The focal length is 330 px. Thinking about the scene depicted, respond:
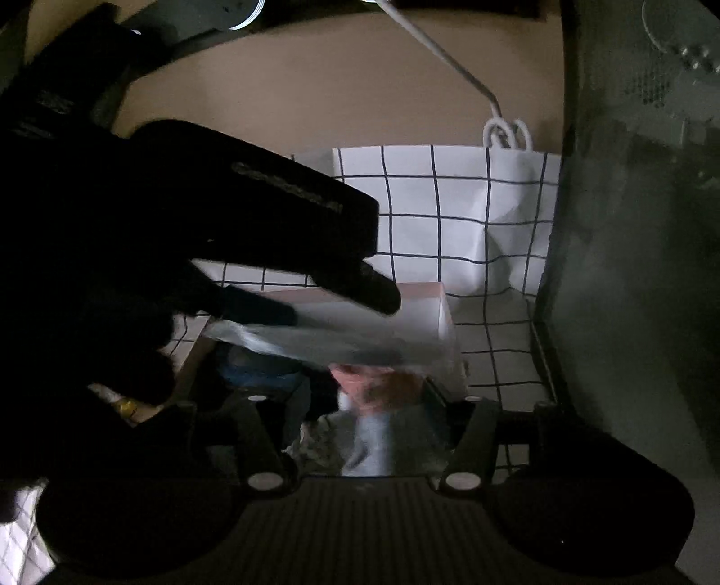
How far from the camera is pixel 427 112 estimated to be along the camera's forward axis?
262 mm

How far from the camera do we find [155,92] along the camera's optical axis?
0.265 metres

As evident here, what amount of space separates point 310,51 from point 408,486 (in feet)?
1.073

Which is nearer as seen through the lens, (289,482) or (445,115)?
(289,482)

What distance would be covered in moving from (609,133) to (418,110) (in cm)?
17.1

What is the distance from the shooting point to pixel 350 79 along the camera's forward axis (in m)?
0.254

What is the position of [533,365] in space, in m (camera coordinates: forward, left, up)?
(0.266, -0.145, -0.055)

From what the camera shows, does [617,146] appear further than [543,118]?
No

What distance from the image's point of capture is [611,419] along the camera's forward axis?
147 millimetres

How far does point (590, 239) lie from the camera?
7.34 inches

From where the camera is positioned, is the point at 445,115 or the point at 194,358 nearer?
the point at 194,358

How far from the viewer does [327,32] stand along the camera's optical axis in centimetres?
22.7

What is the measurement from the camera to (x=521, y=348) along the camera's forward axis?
0.283m

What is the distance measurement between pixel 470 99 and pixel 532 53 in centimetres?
7.8

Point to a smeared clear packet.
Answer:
(342, 344)

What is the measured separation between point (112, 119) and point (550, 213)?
1.656 feet

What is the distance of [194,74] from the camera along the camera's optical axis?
255mm

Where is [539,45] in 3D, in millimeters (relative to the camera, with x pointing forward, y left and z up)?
(200, -151, 227)
